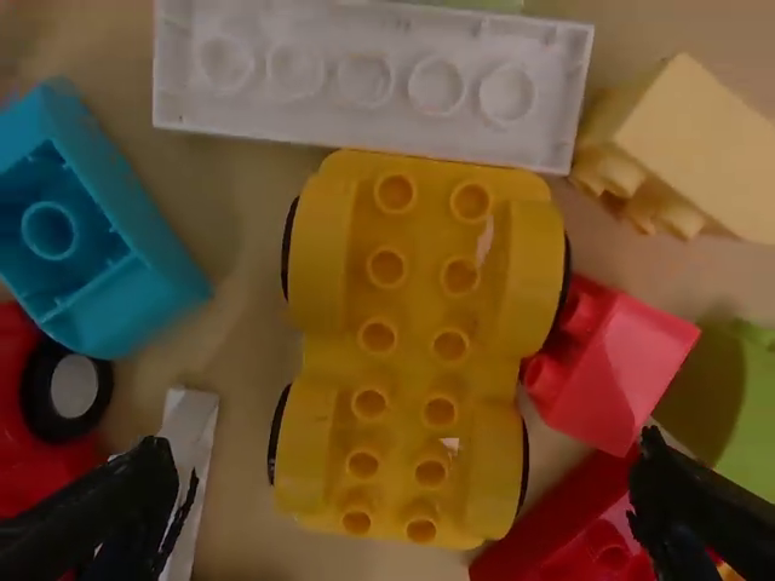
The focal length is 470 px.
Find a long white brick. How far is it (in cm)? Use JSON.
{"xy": [363, 36], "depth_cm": 10.5}
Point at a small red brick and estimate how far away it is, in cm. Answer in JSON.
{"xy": [624, 375], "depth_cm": 10.4}
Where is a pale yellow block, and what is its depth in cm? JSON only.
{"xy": [696, 145], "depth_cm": 9.2}
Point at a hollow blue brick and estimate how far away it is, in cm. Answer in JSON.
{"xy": [121, 260], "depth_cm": 10.7}
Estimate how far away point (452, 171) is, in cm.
10.6
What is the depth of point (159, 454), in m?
0.088
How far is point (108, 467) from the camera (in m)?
0.077
